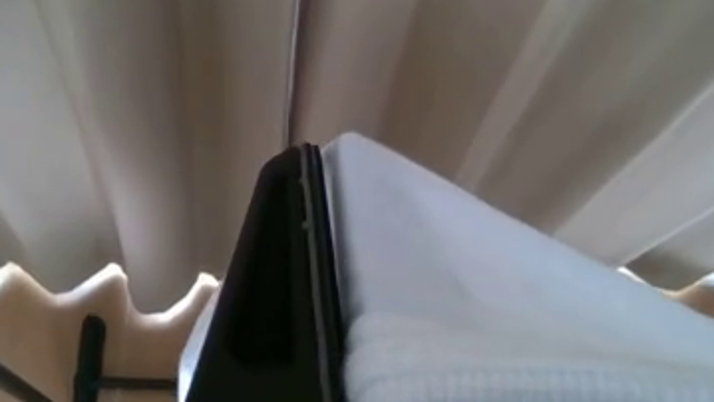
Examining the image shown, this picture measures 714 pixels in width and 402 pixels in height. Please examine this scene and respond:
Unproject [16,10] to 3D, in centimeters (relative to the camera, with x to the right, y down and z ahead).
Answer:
(-32.1, -18.0, 57.4)

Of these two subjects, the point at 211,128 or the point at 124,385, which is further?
the point at 124,385

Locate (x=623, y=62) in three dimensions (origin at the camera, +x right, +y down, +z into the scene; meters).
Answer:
(0.245, -0.129, 0.633)

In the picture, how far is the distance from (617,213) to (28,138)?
2.524ft

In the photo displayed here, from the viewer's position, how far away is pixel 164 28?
60.5 centimetres

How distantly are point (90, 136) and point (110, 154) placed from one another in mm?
35

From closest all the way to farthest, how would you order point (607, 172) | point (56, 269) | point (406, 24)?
1. point (406, 24)
2. point (607, 172)
3. point (56, 269)

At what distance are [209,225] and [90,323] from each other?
0.39 meters

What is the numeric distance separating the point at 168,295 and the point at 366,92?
0.67m

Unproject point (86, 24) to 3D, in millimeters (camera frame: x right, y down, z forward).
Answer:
(-258, -169, 588)

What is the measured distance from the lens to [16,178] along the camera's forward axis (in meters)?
0.83

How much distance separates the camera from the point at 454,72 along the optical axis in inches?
26.12

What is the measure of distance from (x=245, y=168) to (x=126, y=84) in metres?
0.20

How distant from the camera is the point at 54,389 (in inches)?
44.10

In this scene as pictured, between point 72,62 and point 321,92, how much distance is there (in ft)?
0.84

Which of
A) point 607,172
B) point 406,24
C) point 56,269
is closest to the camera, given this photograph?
point 406,24

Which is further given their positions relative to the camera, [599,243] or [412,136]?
[599,243]

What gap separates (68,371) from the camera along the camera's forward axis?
1.14 m

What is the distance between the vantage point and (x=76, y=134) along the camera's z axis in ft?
2.47

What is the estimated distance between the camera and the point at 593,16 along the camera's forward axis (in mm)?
594

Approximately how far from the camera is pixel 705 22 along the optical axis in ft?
1.94

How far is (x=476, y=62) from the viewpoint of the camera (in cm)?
64.7

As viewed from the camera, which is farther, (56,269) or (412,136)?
(56,269)
